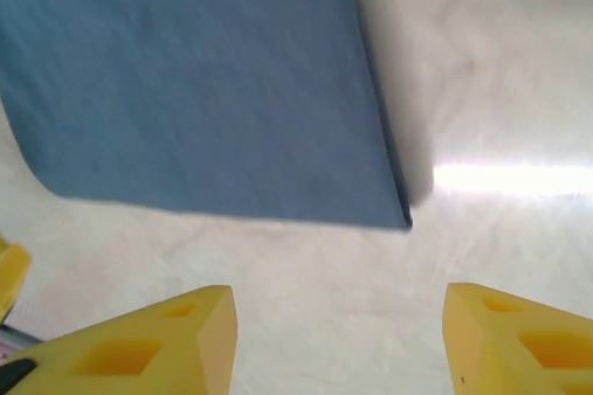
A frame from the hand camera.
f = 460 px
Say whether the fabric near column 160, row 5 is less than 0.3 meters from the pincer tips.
yes
